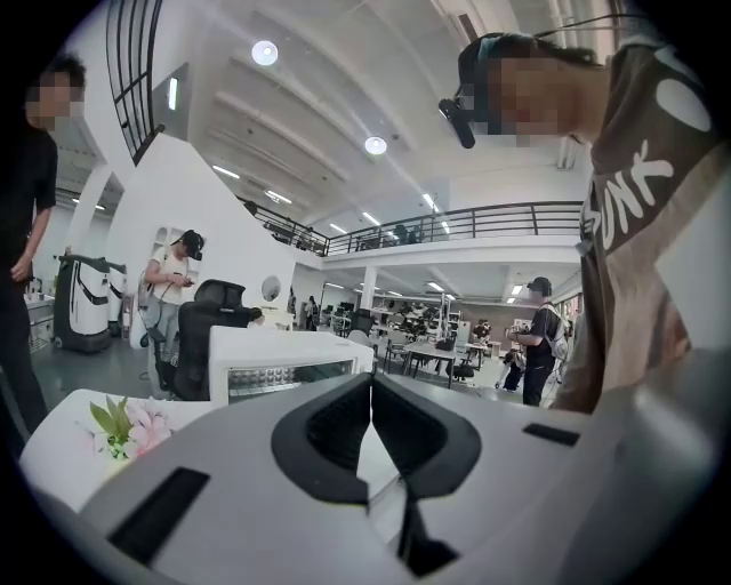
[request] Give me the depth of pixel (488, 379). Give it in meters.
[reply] 3.23m
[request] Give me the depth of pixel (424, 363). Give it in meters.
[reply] 3.47m
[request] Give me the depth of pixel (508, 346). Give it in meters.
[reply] 4.86m
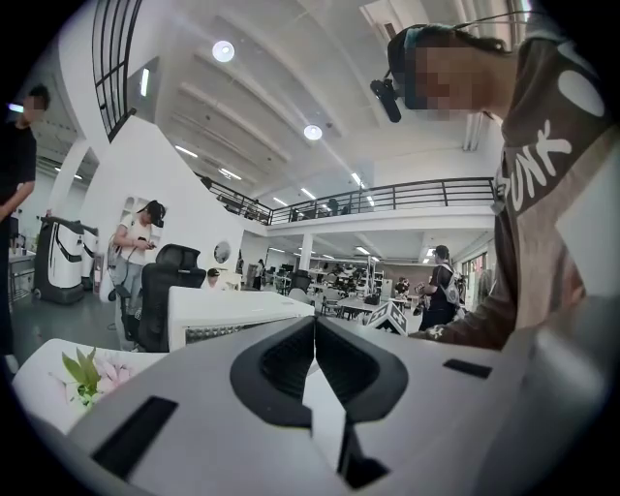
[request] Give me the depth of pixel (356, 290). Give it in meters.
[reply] 3.86m
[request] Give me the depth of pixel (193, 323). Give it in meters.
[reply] 0.23m
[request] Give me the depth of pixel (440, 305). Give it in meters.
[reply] 1.16m
